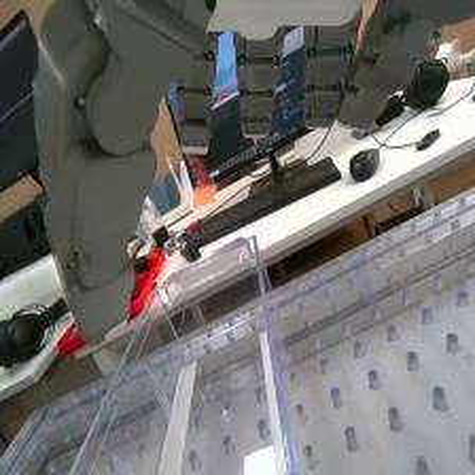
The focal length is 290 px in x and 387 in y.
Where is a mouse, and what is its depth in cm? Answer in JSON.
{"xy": [365, 164], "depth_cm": 63.0}
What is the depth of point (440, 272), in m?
0.225
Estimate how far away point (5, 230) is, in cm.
95.0
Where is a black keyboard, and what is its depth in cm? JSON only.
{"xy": [272, 196], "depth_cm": 80.3}
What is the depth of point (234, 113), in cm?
92.7
